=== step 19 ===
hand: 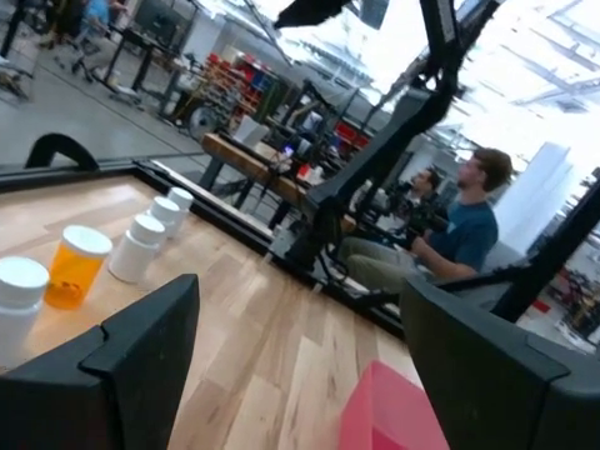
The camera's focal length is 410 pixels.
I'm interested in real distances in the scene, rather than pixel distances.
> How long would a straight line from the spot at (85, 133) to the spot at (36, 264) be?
The distance is about 385 cm.
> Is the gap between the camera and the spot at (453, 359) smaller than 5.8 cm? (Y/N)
N
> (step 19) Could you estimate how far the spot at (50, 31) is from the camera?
About 397 cm.
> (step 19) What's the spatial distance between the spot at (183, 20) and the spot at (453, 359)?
About 520 cm apart.
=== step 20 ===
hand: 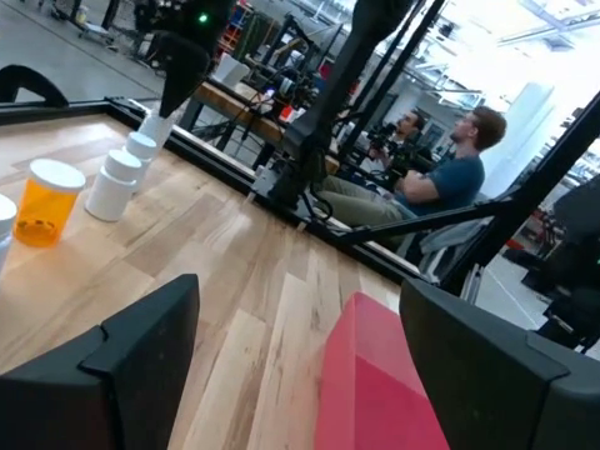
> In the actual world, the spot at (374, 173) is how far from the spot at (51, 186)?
Roughly 208 cm.
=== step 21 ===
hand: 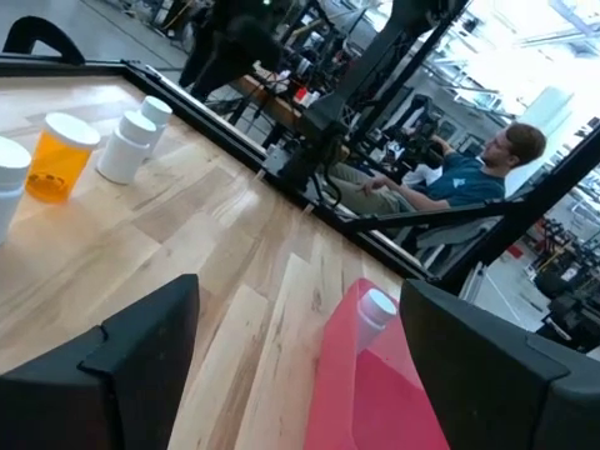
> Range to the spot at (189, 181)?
54 cm, roughly.
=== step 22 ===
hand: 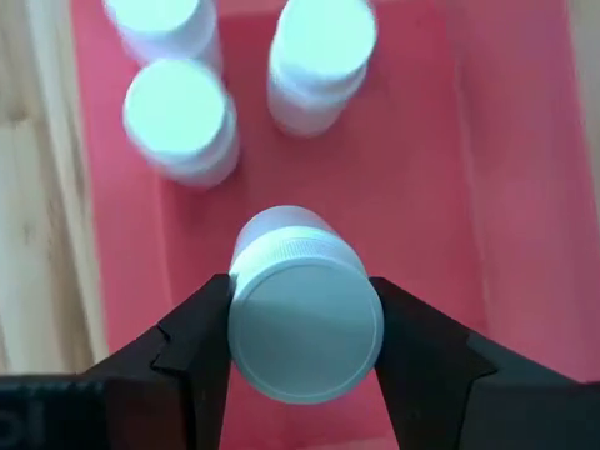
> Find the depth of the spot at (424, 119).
The spot at (424, 119) sits about 23 cm away.
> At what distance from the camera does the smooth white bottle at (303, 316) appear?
Looks like 9 cm.
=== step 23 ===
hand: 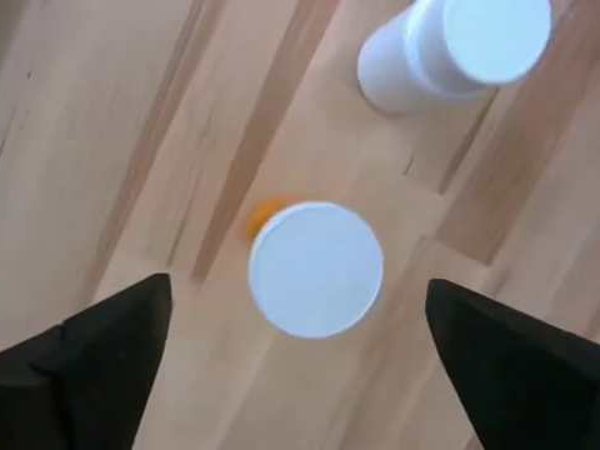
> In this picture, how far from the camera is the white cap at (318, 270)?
Looks like 13 cm.
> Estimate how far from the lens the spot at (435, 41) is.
The depth is 13 cm.
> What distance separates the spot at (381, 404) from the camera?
I'd estimate 22 cm.
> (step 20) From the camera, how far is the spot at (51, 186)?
The spot at (51, 186) sits about 31 cm away.
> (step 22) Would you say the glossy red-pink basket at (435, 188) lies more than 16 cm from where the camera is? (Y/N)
Y
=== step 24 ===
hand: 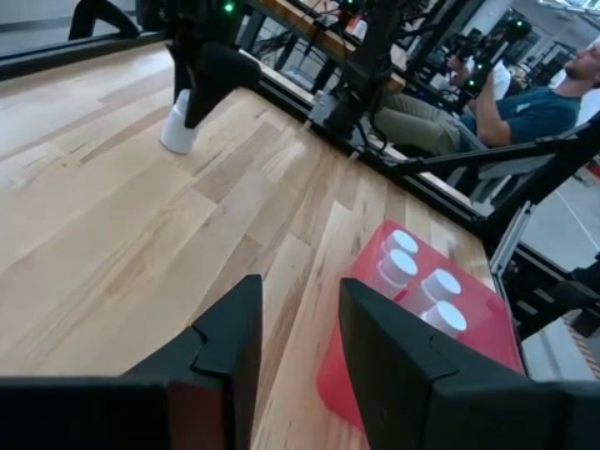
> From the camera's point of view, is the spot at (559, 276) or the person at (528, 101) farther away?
The person at (528, 101), it's more distant.
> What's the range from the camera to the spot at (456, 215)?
Roughly 83 cm.
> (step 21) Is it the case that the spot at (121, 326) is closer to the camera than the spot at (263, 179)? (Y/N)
Y
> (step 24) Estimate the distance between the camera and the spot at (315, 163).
Maybe 69 cm.
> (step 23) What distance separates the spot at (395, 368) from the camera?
22 cm from the camera.
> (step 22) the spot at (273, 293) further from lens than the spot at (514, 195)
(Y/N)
N
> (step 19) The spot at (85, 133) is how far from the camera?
It's roughly 357 cm from the lens.
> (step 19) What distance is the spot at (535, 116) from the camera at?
The depth is 462 cm.
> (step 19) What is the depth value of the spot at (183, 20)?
451 cm from the camera.
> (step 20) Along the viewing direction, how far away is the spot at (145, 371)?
Maybe 7 cm.
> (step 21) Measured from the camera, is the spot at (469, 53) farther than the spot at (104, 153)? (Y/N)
Y
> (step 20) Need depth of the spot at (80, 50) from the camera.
Close to 427 cm.
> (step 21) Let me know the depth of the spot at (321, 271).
I'd say 58 cm.
